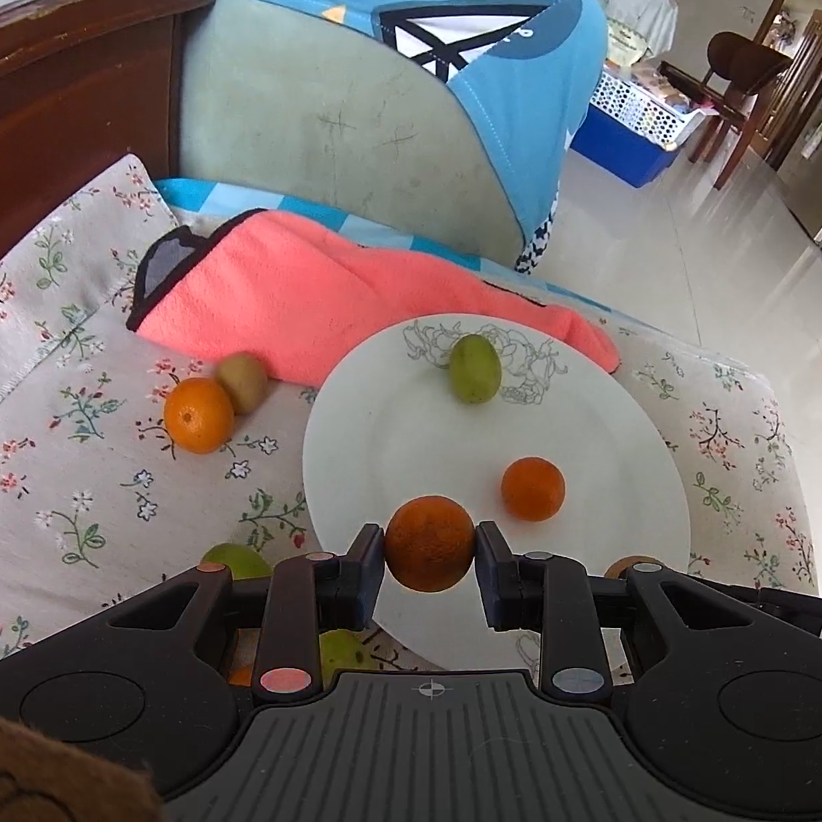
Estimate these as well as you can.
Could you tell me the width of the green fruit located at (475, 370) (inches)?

1.1 in

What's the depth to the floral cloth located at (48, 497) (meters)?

0.175 m

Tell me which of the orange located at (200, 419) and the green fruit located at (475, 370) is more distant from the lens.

the green fruit

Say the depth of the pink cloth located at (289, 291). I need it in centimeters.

25.4 cm

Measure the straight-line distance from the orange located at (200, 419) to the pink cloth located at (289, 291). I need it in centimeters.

9.0 cm

